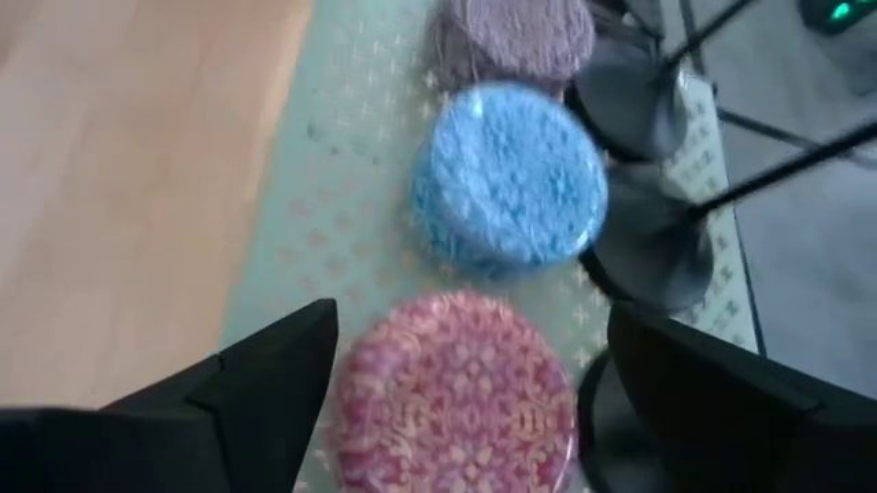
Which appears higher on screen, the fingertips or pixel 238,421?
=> The fingertips.
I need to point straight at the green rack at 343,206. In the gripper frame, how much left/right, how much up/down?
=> 2.9 inches to the left, 1.0 inches down.
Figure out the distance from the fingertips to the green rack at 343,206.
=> Roughly 8.1 inches.
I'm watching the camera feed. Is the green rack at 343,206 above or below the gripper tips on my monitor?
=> Above.
